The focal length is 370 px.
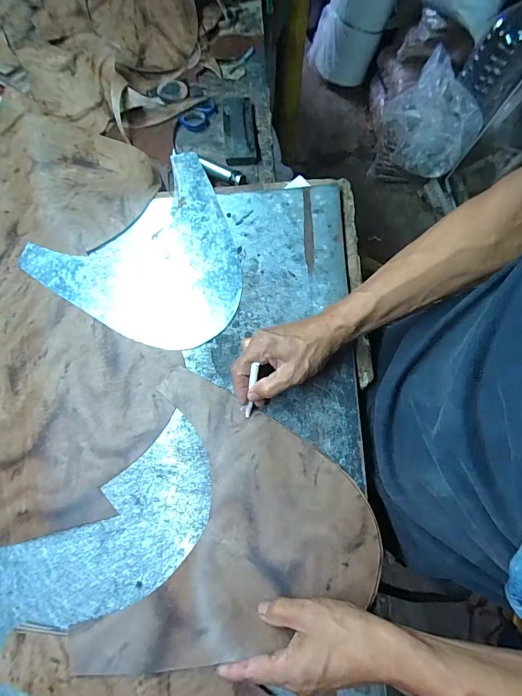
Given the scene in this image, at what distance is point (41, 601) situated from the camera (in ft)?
1.30

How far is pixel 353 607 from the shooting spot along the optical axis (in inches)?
12.73

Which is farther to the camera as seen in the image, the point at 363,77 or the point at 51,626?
the point at 363,77

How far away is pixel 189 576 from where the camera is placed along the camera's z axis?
0.39m

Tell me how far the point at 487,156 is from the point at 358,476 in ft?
5.56

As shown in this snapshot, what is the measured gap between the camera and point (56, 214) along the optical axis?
557 millimetres

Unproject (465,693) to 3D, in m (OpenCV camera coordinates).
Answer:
(0.147, 0.248, 0.268)

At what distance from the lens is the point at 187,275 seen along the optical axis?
1.716 feet

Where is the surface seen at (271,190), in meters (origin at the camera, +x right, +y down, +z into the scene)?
(0.015, -0.234, 0.554)

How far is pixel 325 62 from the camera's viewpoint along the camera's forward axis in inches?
74.12

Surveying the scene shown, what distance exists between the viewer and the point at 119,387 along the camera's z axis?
0.47 meters

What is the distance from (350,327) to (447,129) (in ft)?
4.77

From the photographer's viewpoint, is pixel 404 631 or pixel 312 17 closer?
pixel 404 631

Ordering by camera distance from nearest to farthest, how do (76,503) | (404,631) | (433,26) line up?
(404,631) < (76,503) < (433,26)

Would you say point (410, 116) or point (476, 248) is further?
point (410, 116)

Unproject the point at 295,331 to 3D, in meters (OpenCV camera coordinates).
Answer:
(0.037, -0.018, 0.405)

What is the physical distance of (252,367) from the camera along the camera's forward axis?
0.41 m

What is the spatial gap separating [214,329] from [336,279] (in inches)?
6.96

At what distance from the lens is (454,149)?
1.45m

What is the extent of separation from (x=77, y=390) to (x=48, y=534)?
163 mm

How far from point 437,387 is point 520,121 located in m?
1.68

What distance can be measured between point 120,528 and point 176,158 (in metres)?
0.53

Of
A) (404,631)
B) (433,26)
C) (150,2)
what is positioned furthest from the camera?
(433,26)
